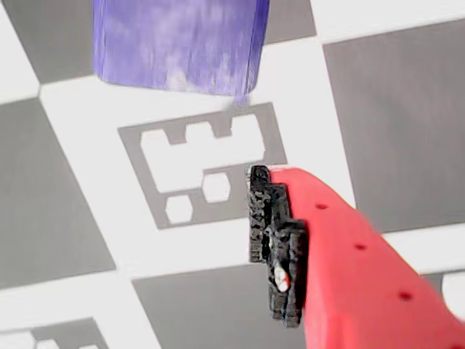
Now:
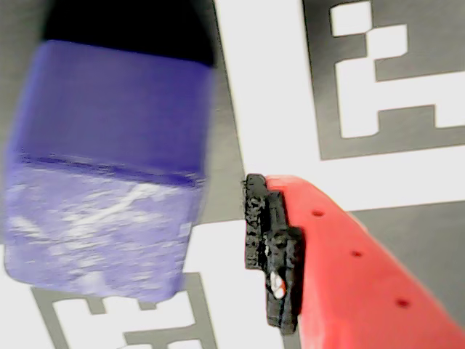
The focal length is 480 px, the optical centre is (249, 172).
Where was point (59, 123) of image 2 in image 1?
out of view
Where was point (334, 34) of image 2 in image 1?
out of view
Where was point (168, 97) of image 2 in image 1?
out of view
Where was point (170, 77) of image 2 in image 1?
out of view
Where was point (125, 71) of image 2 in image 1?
out of view
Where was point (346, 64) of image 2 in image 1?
out of view
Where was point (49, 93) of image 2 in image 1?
out of view
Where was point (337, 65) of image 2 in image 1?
out of view
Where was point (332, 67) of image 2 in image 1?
out of view
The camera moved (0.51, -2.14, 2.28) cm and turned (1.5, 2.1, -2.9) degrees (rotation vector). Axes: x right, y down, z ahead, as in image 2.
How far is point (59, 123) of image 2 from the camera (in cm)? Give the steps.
In image 1: out of view, so can't triangulate
Depth ~ 4.8 cm
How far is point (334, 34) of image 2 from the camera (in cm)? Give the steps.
In image 1: out of view, so can't triangulate
Depth ~ 5.6 cm
